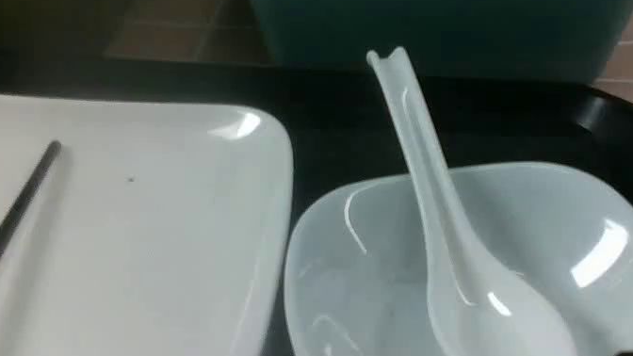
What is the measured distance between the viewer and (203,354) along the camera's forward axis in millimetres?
282

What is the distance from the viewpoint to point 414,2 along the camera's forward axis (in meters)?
0.398

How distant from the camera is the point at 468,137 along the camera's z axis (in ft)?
1.297

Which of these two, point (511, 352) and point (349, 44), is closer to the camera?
point (511, 352)

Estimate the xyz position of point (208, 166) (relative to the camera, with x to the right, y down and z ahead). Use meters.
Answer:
(-0.044, -0.005, 0.357)

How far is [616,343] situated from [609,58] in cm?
20.8

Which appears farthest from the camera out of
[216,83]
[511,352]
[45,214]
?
[216,83]

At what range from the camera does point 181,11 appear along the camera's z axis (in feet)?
1.632

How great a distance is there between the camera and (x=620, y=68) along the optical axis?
450mm

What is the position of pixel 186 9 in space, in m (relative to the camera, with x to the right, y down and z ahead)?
(-0.073, -0.095, 0.499)

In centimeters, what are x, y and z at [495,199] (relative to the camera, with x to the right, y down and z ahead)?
(6.6, 0.8, 31.1)

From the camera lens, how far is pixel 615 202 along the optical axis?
0.295 metres

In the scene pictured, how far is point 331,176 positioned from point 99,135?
0.328 feet

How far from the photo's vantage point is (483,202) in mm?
311

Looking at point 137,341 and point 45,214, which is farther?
point 45,214

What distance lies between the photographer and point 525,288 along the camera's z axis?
0.285m

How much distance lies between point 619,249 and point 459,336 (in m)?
0.064

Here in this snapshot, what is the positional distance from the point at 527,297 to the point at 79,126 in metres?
0.210

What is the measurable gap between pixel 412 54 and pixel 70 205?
179mm

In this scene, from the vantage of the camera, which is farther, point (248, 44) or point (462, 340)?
point (248, 44)

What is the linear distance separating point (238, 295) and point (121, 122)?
0.388ft

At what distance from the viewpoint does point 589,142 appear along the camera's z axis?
1.268 ft

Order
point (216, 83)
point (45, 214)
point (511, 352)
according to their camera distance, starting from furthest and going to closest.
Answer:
point (216, 83)
point (45, 214)
point (511, 352)
